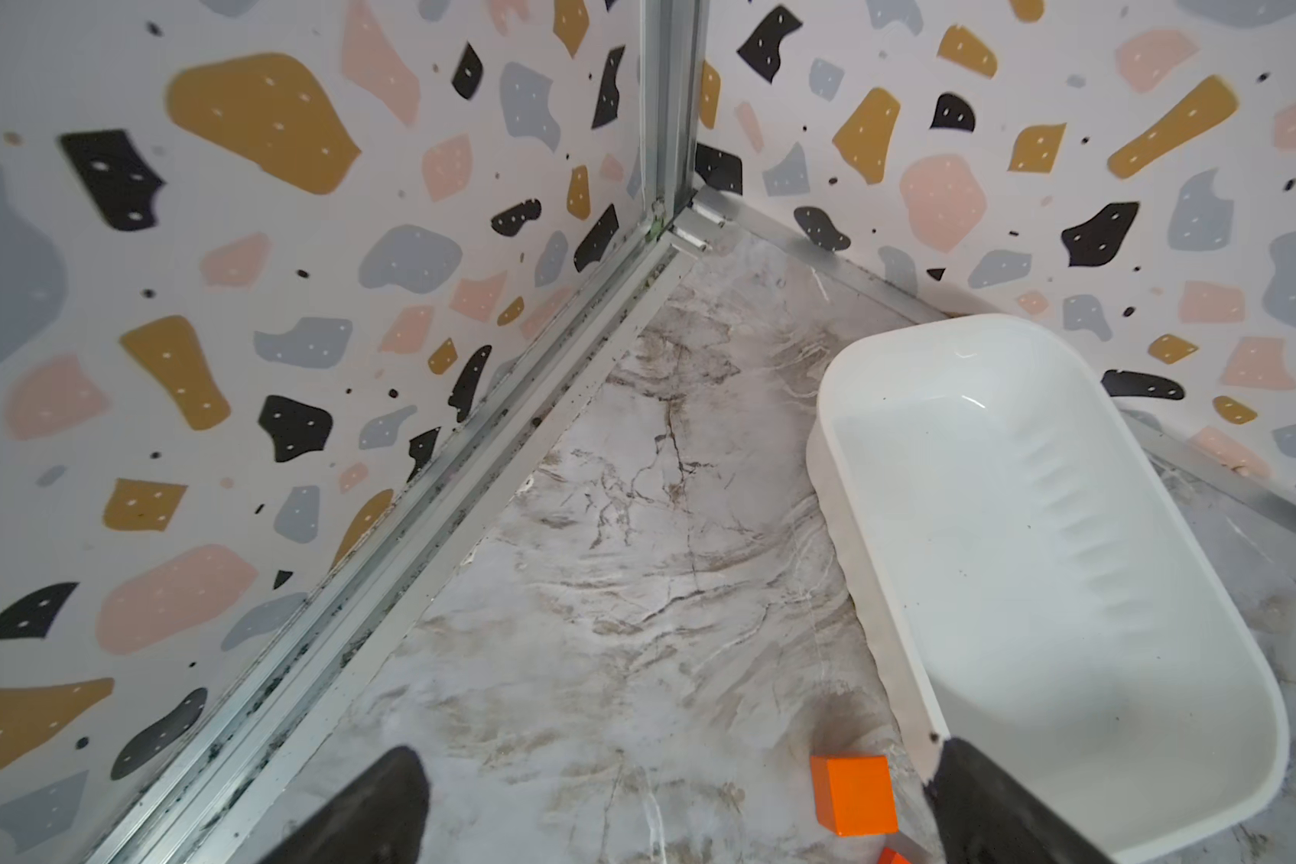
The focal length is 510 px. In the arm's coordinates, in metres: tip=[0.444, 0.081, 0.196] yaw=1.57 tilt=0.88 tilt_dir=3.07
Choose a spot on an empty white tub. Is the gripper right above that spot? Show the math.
Empty white tub: pixel (1027, 557)
Where the gripper would land: (652, 732)
Offset right in the picture ~ 0.224 m
Offset up in the picture ~ 0.087 m
Picture right, in the arm's axes = (cos(yaw), sin(yaw)) = (cos(1.57), sin(1.57)) = (0.001, 1.000)
Picture up, in the arm's axes = (-sin(yaw), cos(yaw)) = (-1.000, 0.001)
Move = offset right * picture right + offset up * picture up = 0.224 * (0.001, 1.000) + 0.087 * (-1.000, 0.001) = (-0.087, 0.224) m
New position = tip + move = (0.444, 0.081) + (-0.087, 0.224) = (0.357, 0.305) m
Length of the move = sqrt((-0.087)**2 + 0.224**2) = 0.240 m
Lined up (within 0.02 m)? 0.240 >= 0.02, so no
